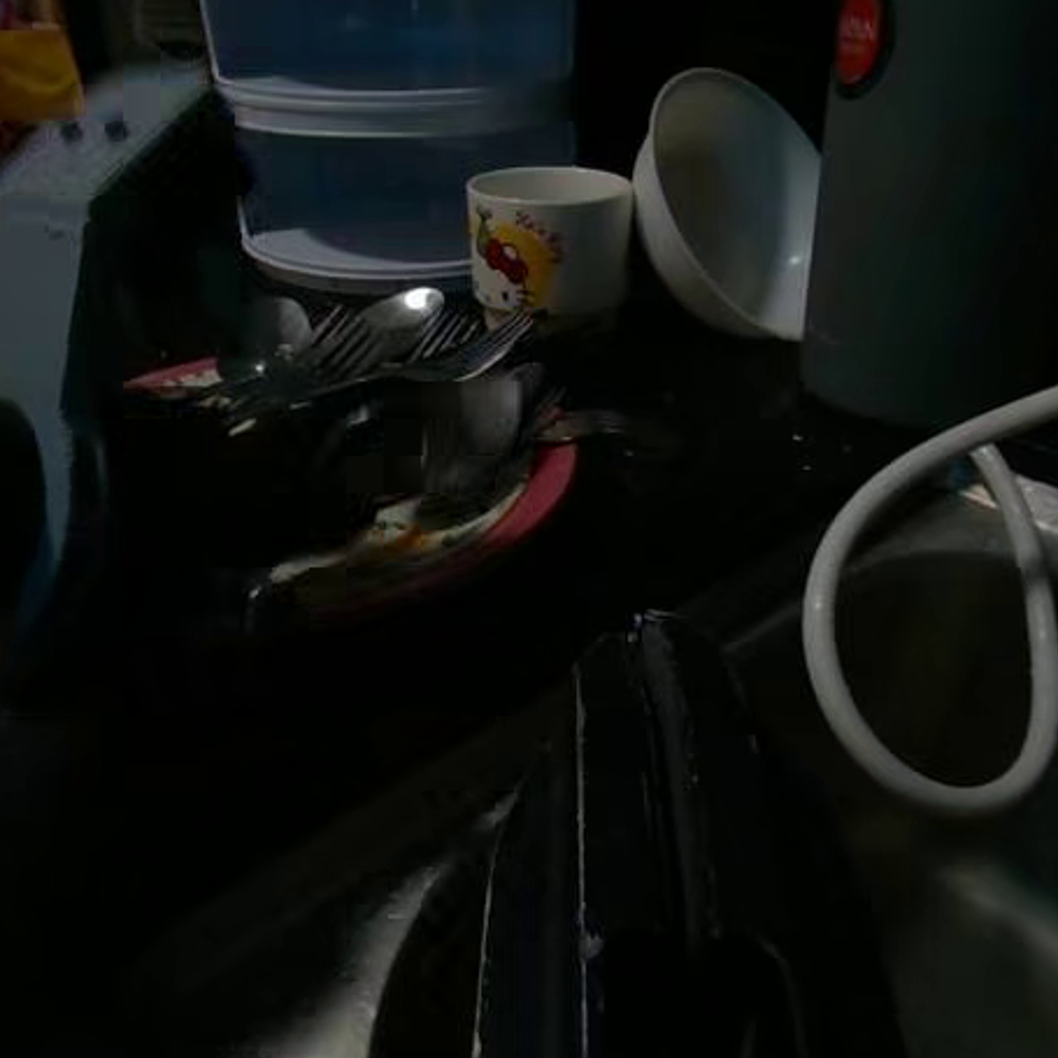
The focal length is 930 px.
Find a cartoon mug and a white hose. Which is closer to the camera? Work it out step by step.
Cartoon mug: at (552, 226), depth ≈ 43.9 cm
White hose: at (970, 438), depth ≈ 32.5 cm
Depths: 32.5 < 43.9
Closer to the camera: white hose
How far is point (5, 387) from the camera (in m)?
0.184
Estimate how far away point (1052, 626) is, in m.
0.361
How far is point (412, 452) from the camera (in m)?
0.344
